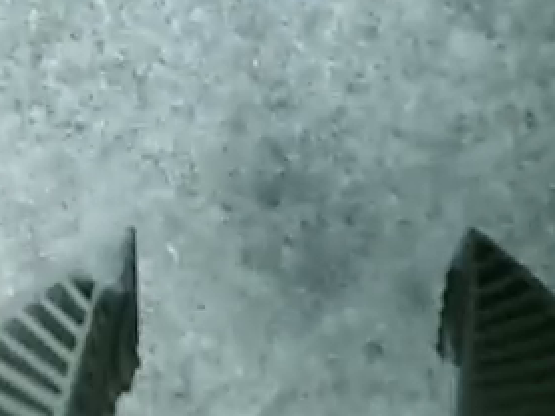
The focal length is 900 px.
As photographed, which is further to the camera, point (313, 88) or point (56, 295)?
point (313, 88)

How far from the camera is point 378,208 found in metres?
0.154

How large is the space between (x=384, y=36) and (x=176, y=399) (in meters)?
0.073

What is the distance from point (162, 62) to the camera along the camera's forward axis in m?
0.147

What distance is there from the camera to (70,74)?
14.7 cm

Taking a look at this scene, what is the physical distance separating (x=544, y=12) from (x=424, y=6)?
19 mm

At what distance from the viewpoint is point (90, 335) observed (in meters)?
0.105

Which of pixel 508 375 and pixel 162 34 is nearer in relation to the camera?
pixel 508 375

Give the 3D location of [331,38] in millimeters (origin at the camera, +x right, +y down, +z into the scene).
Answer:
(9, -28, 147)

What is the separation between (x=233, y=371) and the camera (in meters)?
0.161

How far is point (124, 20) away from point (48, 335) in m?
0.061

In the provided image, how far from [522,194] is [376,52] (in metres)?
0.034

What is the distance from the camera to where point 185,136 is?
15.0 cm

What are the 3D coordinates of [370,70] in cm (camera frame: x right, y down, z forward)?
(1.5, -2.3, 14.8)

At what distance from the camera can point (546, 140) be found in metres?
0.152

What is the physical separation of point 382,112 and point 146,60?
0.133 ft

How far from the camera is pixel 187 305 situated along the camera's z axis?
15.8 centimetres

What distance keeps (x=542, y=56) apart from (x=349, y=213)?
41mm

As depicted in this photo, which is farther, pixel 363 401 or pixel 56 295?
pixel 363 401

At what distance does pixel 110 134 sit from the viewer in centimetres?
15.0

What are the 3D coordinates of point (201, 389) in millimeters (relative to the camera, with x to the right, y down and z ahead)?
(-13, 32, 162)
